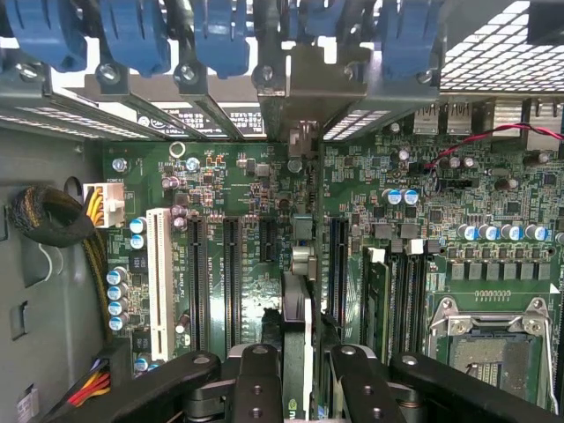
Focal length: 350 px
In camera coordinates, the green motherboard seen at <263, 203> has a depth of 0.201m.
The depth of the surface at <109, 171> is 0.198m.
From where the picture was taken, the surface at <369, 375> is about 0.091m away.
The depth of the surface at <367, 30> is 0.080m.
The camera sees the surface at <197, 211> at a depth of 0.201m.
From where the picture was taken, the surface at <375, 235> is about 0.200m away.
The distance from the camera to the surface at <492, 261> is 0.205m.
